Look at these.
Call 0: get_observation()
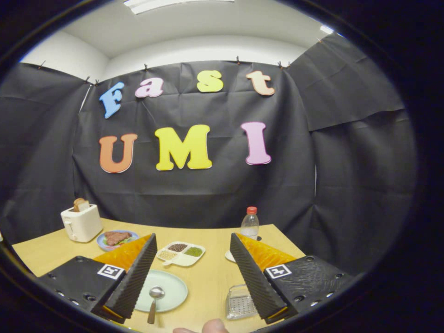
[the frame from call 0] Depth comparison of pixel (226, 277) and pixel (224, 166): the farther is pixel (224, 166).
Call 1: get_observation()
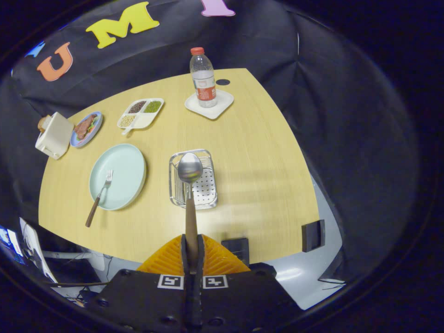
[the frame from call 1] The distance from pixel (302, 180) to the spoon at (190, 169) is 27 cm.
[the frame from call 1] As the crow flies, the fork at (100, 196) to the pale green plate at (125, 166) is 12 cm.
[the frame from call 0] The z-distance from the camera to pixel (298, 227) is 86 cm.
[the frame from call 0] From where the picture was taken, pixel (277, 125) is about 93 cm away.
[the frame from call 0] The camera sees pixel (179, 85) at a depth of 88 cm.
